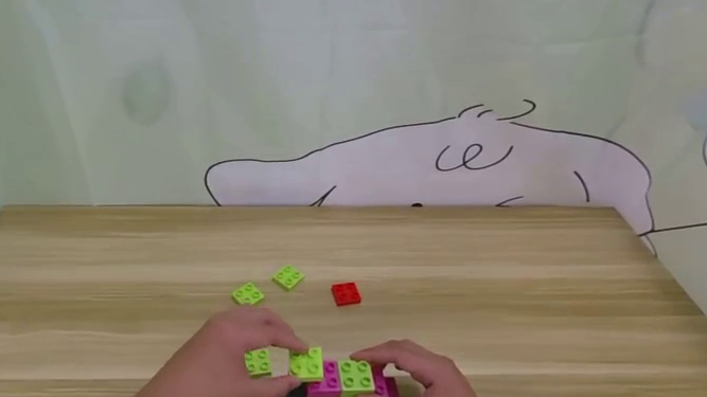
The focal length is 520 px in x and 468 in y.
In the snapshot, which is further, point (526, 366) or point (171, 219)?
point (171, 219)

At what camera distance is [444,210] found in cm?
87.8

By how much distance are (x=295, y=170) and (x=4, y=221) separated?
1.434ft

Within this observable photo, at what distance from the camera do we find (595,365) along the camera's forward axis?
27.59 inches

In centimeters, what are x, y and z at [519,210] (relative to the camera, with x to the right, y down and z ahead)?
(26.2, 1.8, 89.9)

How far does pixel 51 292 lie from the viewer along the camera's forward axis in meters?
0.631

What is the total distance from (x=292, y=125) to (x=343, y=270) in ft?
0.772

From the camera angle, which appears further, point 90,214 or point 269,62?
point 90,214

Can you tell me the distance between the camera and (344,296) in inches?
28.06

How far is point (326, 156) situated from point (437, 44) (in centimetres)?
23.7

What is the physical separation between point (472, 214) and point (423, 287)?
0.636 feet

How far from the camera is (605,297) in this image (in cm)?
79.1

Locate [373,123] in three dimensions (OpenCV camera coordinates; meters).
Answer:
(0.028, -0.119, 0.746)

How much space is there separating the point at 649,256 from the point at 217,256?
0.634 metres

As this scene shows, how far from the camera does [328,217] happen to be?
2.693 ft

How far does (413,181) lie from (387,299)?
21.9 cm

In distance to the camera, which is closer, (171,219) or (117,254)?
(117,254)

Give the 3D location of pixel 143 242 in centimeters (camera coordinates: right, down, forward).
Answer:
(-29.9, 7.1, 71.7)

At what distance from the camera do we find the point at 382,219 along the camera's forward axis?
2.761 ft

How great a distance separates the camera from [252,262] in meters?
0.725

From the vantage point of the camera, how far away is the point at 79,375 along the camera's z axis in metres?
0.568
